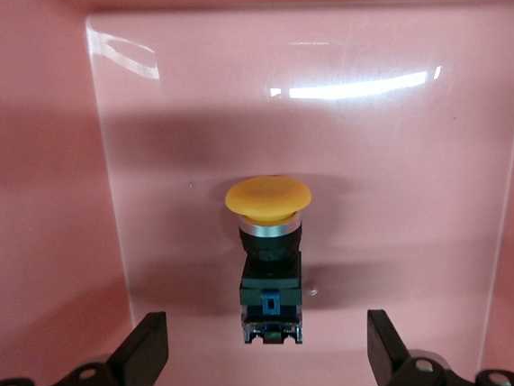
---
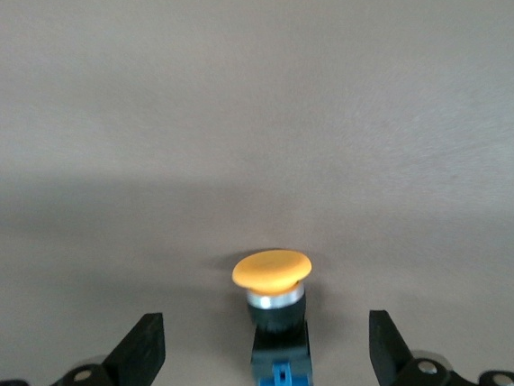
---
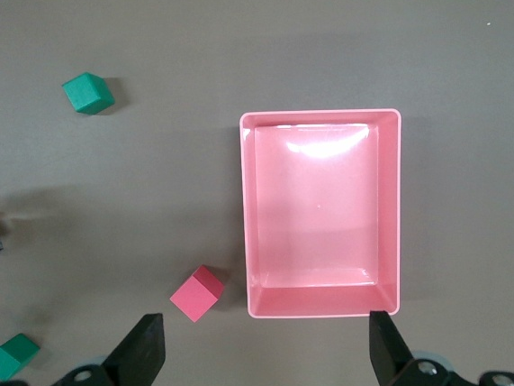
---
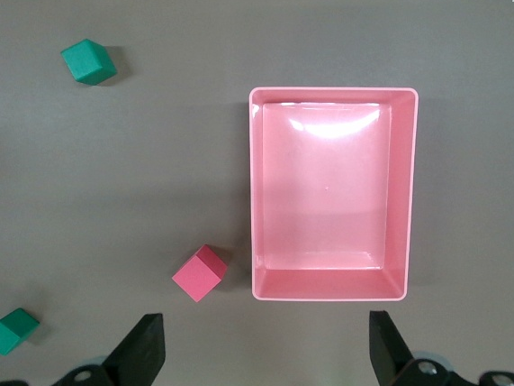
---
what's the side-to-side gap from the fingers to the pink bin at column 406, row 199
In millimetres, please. 189 mm to the right
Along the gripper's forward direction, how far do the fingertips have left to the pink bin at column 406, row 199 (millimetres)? 362 mm
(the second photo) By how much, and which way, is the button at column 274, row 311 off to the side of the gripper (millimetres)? 3 mm to the right
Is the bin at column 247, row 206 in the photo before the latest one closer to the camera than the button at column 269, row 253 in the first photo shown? No
